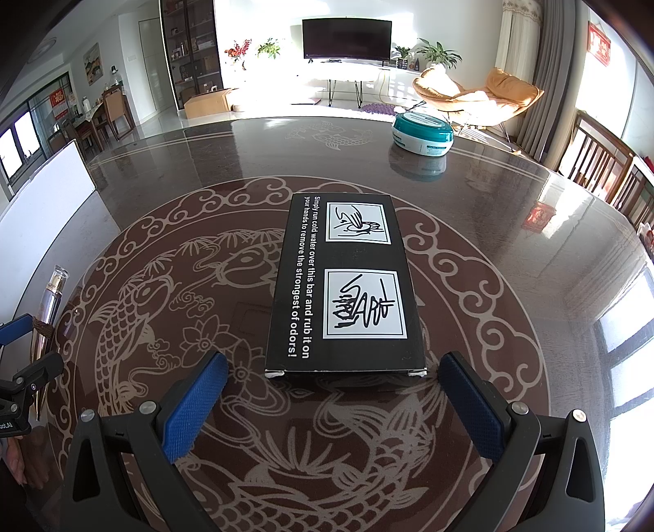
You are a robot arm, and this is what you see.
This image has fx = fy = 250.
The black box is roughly 5.6 centimetres across.
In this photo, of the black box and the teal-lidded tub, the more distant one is the teal-lidded tub.
